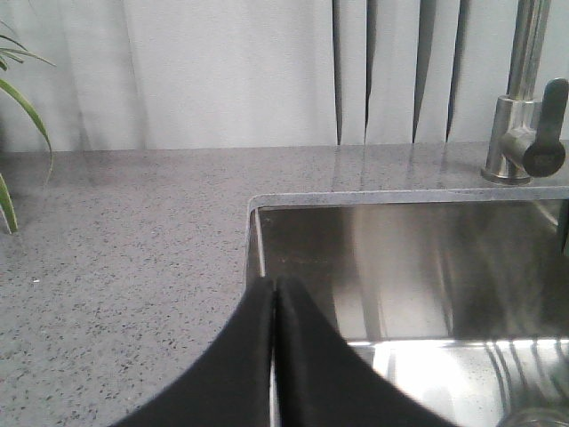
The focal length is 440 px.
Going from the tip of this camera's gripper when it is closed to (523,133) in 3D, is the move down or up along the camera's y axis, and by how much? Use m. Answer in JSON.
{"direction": "up", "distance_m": 0.095}

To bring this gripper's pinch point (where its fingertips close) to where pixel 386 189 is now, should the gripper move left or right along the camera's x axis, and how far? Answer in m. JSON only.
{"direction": "right", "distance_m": 0.127}

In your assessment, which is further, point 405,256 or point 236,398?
point 405,256

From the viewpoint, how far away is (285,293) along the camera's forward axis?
101mm

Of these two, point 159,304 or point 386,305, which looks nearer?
point 159,304

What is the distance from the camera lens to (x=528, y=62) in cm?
45.8

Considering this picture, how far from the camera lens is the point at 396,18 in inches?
22.77

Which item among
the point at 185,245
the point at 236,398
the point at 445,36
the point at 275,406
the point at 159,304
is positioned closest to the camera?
the point at 236,398

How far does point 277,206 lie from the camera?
1.577 ft

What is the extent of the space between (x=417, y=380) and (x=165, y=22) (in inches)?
21.12

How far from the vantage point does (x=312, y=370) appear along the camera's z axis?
7.2 centimetres

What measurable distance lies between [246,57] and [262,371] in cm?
57.2

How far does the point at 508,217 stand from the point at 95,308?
433 mm

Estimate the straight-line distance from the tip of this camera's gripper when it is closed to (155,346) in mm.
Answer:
176

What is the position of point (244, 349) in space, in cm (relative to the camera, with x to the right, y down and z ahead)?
(-0.5, 2.8, 7.8)

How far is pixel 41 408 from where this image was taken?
0.228 metres

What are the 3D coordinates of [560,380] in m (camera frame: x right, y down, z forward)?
(0.323, 0.207, 0.487)

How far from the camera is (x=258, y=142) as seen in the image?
64.3cm

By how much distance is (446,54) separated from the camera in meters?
0.590

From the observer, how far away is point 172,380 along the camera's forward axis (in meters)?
0.244

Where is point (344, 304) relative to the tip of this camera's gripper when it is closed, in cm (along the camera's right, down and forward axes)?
(8.6, 10.1, 40.2)

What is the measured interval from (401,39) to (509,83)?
0.162 metres

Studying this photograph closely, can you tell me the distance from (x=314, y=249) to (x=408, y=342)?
0.173 meters

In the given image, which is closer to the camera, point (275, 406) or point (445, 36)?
point (275, 406)

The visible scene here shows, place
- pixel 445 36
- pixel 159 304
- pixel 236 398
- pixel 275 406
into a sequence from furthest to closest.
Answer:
pixel 445 36
pixel 159 304
pixel 275 406
pixel 236 398

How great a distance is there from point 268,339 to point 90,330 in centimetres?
23.9

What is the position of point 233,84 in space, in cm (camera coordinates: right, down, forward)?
(-5.5, -15.7, 61.2)
